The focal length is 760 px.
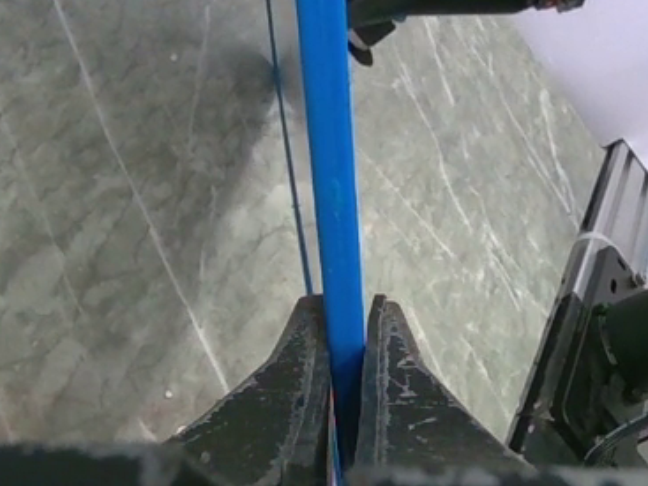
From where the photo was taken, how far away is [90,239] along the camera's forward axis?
11.10 inches

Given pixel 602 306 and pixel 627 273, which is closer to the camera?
pixel 602 306

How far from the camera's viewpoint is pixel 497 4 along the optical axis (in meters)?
0.289

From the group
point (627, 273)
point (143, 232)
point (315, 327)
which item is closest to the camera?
point (315, 327)

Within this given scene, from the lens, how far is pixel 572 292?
504 mm

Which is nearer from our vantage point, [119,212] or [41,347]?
[41,347]

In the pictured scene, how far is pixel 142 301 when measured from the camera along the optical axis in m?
0.285

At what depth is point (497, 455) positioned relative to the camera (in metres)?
0.076

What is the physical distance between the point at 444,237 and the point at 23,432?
26.1 centimetres

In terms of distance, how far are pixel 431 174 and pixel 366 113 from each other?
5.5 centimetres

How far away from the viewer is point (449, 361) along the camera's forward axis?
39.0cm

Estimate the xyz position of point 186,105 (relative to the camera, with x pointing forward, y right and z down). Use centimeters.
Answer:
(34.3, -6.0, -6.1)

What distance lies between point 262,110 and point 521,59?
0.339 metres

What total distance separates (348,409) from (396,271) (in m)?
0.305

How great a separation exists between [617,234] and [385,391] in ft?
1.839

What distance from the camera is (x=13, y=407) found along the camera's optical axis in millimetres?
239

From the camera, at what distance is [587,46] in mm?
672

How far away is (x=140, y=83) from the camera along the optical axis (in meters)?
0.330

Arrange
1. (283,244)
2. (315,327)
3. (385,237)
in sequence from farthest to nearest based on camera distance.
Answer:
(385,237)
(283,244)
(315,327)

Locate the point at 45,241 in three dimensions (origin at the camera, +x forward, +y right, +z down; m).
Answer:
(0.270, -0.094, -0.001)

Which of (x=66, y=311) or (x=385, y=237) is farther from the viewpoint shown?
(x=385, y=237)

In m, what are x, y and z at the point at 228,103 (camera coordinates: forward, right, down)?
(0.363, -0.044, -0.066)

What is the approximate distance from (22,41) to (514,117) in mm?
378
